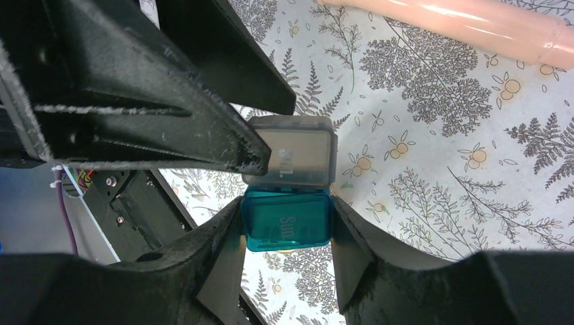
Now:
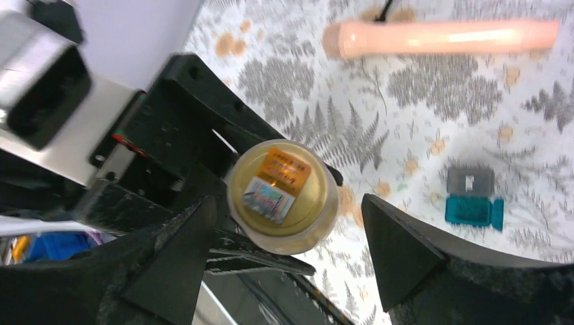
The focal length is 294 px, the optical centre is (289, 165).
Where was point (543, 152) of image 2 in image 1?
[509, 190]
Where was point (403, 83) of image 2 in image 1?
[383, 58]
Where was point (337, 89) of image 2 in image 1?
[300, 39]
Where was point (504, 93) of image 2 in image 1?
[494, 109]
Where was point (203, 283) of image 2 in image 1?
[102, 232]
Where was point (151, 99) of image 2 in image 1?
moved
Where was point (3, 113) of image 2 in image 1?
out of view
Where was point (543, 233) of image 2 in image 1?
hidden
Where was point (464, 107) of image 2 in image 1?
[444, 111]
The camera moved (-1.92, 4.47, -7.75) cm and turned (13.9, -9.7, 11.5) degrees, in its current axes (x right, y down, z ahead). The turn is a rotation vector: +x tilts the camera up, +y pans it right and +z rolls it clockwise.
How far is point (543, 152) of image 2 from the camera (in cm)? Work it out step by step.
In image 1: (509, 190)
Lens distortion: small
Without the rotation = (509, 190) rotated by (-13.9, 9.7, -11.5) degrees = (618, 214)
Disparity in x = 618 − 543 = 75 px
Pixels from centre = 618 − 289 = 329 px
Depth = (focal length × move right − pixels from centre × move ahead) ÷ disparity = (294 × (-1.92) − 329 × (-7.75)) ÷ 75 = (-564.48 − (-2549.75)) ÷ 75 = 1985.27 ÷ 75 = 26.5 cm
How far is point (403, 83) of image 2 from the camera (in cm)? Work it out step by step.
In image 1: (383, 58)
Lens distortion: small
Without the rotation = (383, 58) rotated by (-13.9, 9.7, -11.5) degrees = (416, 108)
Disparity in y = 108 − 83 = 25 px
Pixels from centre = 108 − 165 = -57 px
Depth = (focal length × move down − pixels from centre × move ahead) ÷ disparity = (294 × 4.47 − (-57) × (-7.75)) ÷ 25 = (1314.18 − 441.75) ÷ 25 = 872.43 ÷ 25 = 34.9 cm
